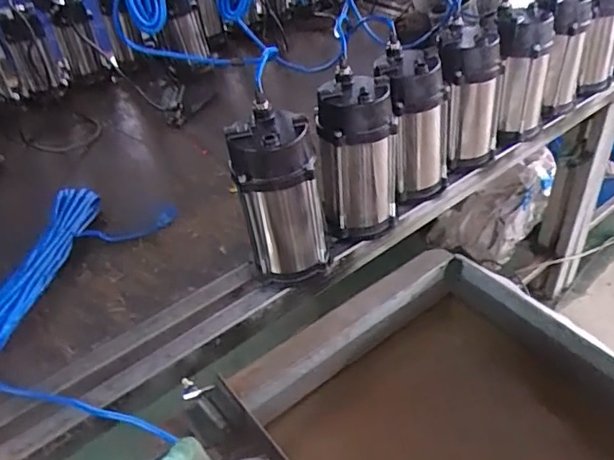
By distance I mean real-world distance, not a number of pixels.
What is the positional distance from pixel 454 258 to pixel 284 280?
0.279 m

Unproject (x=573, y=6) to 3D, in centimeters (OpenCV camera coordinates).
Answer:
(52.3, -43.8, 104.1)

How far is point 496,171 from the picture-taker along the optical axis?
3.530 feet

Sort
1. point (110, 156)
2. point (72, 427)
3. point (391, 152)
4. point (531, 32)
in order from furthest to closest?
point (110, 156), point (531, 32), point (391, 152), point (72, 427)

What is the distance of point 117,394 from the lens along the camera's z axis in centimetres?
75.0

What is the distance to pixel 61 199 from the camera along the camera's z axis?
1039mm

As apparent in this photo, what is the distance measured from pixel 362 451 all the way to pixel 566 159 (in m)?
1.007

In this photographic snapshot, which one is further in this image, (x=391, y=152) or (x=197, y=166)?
(x=197, y=166)

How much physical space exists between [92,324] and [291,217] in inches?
13.49

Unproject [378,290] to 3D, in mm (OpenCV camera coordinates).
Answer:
(111, 94, 844)

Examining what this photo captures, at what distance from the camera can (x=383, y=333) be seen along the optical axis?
869mm

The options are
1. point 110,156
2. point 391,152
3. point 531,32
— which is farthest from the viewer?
point 110,156

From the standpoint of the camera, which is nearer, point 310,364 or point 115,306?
point 310,364

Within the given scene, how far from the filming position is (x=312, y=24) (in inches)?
65.06

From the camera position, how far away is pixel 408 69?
859 millimetres

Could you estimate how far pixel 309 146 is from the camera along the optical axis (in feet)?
2.476

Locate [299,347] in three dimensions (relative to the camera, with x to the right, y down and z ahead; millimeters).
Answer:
(-9, 165, 776)

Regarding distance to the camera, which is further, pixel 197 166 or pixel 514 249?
pixel 514 249

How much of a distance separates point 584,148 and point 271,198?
3.323ft

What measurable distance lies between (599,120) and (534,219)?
419 mm

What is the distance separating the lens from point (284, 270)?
875 millimetres

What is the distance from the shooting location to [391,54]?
88.7cm

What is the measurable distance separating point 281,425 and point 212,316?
0.625 feet
